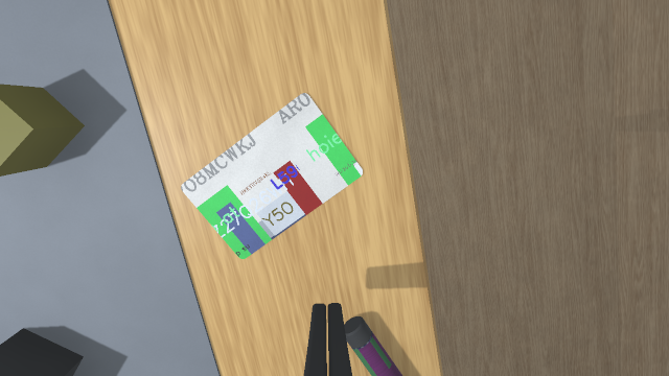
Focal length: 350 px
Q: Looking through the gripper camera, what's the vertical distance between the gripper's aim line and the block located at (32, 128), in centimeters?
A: In the wrist view, the vertical jog that puts the tool tip in line with the block located at (32, 128) is 9 centimeters up.
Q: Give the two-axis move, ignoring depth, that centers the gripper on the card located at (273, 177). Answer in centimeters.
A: The horizontal and vertical correction to target the card located at (273, 177) is 3 centimeters left and 6 centimeters up.
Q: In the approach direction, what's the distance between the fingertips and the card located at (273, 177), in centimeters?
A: Counting only the direction the gripper points, the card located at (273, 177) is ahead of the jaw tips by 3 centimeters.
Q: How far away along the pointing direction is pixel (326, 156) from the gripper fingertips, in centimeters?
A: In the pointing direction, the distance still to close between the jaws and pixel (326, 156) is 3 centimeters.
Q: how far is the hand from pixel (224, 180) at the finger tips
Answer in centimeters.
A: The straight-line distance between the gripper tips and pixel (224, 180) is 9 centimeters.
